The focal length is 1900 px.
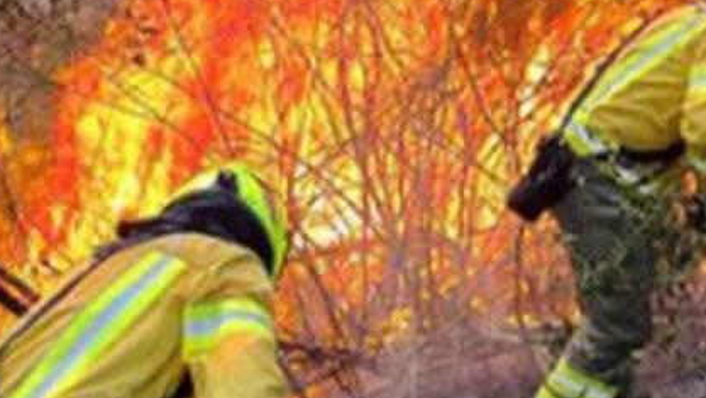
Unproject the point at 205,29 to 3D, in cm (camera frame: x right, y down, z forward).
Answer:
(-60, -69, 772)

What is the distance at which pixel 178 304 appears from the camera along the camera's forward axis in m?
4.36

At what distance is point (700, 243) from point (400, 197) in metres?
1.47

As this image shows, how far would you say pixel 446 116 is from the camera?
6678 mm

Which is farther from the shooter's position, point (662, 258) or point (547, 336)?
point (547, 336)

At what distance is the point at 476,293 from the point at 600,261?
1117mm

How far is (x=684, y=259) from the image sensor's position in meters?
5.42

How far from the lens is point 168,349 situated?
440 cm

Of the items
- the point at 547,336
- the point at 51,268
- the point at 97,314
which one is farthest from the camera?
the point at 51,268

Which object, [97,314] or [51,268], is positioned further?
[51,268]

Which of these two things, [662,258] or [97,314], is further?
[662,258]

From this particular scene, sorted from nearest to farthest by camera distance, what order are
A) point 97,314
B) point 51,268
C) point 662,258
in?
point 97,314 < point 662,258 < point 51,268

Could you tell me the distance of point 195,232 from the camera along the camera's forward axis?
449cm

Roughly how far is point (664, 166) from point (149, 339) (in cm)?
209

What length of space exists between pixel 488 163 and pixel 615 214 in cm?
105

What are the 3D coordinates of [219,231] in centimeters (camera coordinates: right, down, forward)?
(-32, 8, 454)

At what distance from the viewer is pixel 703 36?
5.67 m

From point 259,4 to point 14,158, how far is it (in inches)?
48.0

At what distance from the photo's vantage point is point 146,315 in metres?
4.34

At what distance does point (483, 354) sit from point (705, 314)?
1.23m

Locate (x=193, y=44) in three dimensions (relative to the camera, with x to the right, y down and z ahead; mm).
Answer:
(-646, -626, 7719)

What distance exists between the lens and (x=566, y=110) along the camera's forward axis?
5.92m

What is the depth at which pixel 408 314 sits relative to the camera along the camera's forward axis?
6.49m
